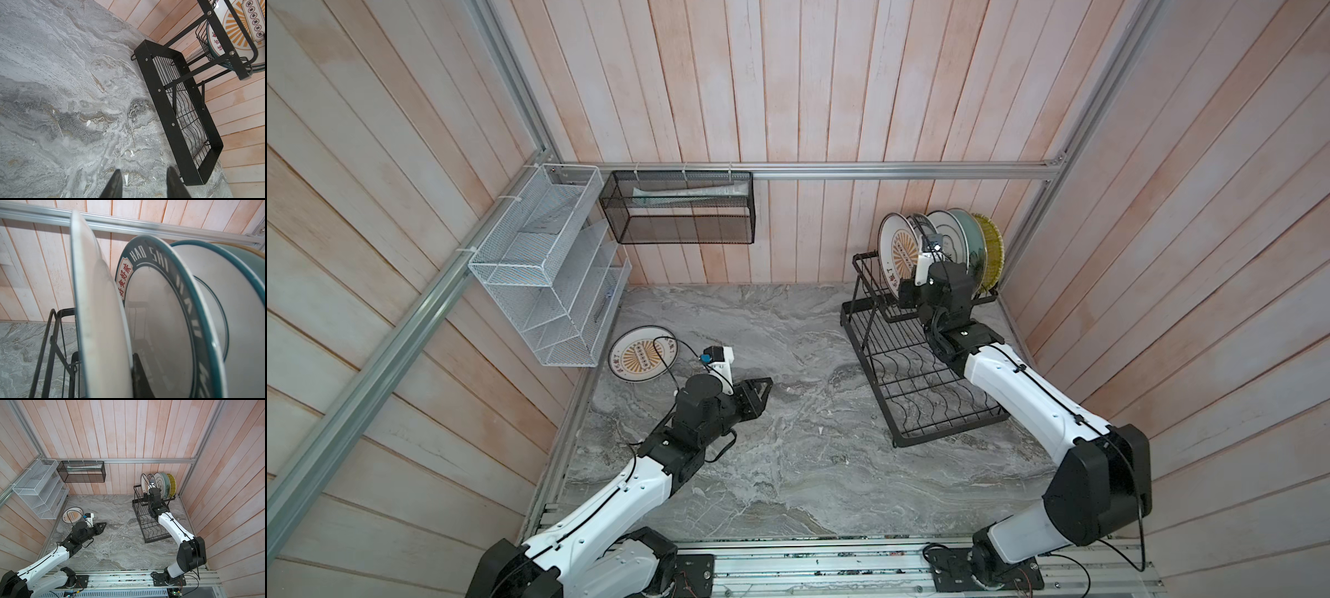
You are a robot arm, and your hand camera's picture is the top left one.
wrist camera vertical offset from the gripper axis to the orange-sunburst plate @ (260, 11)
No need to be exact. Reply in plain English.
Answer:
Offset is 111 mm up.
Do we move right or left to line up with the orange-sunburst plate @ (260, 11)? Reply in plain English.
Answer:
right
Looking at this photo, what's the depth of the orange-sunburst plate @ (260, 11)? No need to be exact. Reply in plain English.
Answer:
About 304 mm from the camera.
